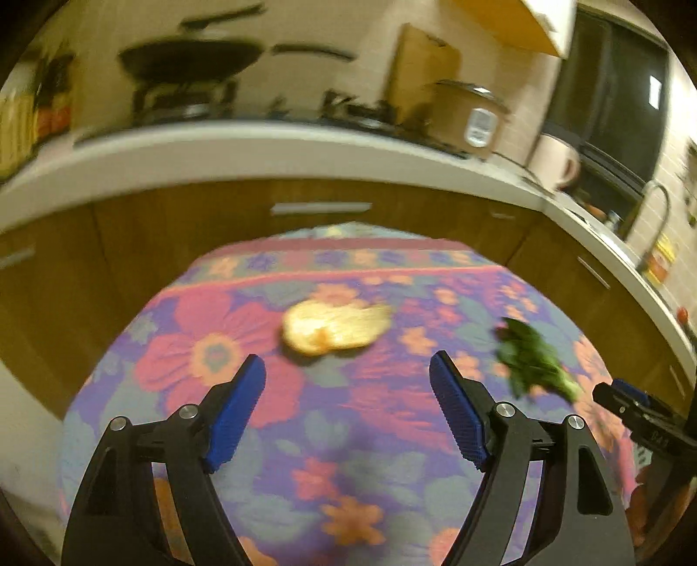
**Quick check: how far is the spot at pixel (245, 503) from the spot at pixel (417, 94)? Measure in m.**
1.126m

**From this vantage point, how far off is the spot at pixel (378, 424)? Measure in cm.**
16.3cm

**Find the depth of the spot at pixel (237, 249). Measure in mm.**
270mm

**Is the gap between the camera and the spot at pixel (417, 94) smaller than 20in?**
no

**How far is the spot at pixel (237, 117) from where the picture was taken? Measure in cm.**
29.6cm

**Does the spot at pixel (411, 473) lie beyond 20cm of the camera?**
no

